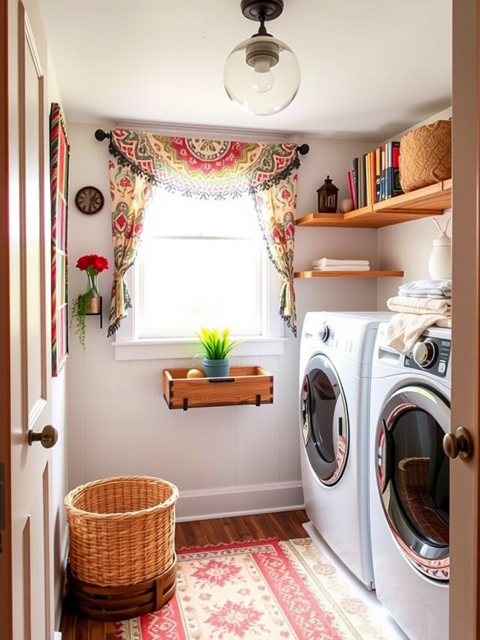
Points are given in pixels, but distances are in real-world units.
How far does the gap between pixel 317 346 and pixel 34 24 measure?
1869 millimetres

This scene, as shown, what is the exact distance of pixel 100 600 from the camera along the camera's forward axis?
7.09ft

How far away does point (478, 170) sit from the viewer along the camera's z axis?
0.99 meters

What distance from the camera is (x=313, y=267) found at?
320 centimetres

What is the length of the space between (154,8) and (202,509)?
8.22 ft

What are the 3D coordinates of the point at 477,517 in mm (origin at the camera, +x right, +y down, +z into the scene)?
(452, 376, 1015)

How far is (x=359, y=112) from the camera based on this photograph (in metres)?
2.74

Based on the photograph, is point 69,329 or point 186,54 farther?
point 69,329

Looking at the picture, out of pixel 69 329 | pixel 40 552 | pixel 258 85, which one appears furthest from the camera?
pixel 69 329

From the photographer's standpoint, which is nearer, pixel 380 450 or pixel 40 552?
pixel 40 552

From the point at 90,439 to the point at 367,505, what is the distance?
5.02 feet

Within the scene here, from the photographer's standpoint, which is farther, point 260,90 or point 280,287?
point 280,287

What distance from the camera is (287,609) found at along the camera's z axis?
7.23 feet

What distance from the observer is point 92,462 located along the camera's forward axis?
2938 mm

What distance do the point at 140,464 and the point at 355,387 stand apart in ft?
4.58

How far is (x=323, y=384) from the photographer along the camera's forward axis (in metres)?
2.61

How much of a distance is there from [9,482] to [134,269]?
2.20 m

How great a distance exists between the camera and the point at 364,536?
2230 mm

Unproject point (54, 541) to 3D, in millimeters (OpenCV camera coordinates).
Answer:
(-741, 883, 2129)

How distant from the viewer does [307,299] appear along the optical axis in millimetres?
3240

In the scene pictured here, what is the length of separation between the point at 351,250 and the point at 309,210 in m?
0.36

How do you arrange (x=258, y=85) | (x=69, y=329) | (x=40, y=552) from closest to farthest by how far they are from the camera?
(x=40, y=552)
(x=258, y=85)
(x=69, y=329)

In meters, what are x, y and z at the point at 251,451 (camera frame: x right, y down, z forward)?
(0.07, 0.78, 3.18)
